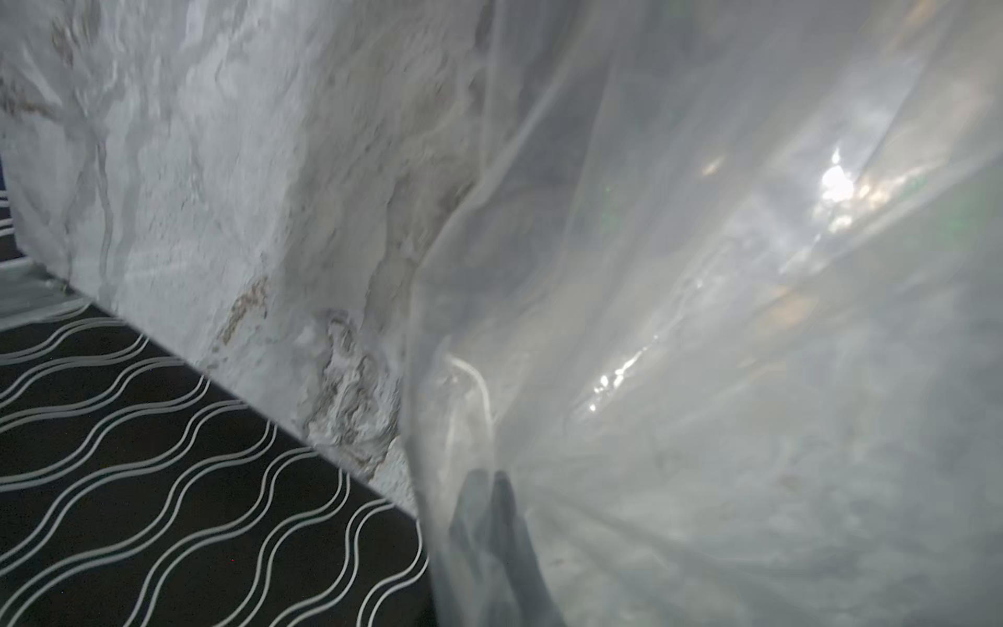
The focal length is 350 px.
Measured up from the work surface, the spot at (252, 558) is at 41 mm.
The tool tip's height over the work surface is 85 mm.
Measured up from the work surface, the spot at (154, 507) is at 49 mm.
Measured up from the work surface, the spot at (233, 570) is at 51 mm.
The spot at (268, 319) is 0 mm above the work surface.
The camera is 155 mm above the work surface.
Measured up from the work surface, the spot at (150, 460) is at 30 mm.
